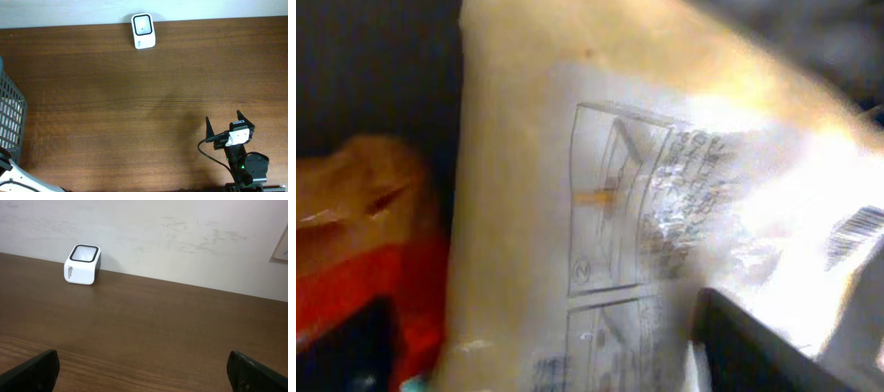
the pale yellow packet seen at (634, 151) left/right of gripper - right
the barcode seen at (859, 234) side relative to gripper (left/right) - right
forward distance from the jaw tips along the approach axis to the barcode seen at (859, 234) - 0.03 metres
